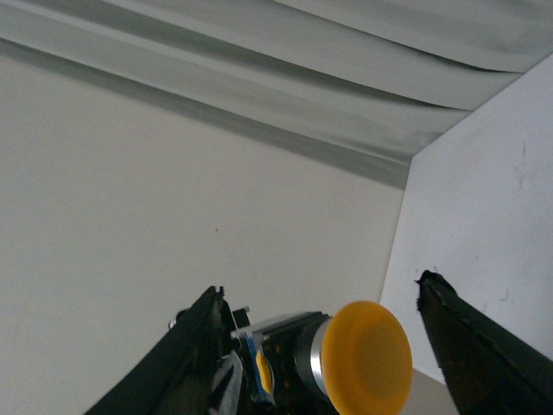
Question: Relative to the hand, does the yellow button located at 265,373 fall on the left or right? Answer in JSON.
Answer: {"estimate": "left"}

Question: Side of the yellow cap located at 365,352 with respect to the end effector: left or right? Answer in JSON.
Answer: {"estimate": "right"}

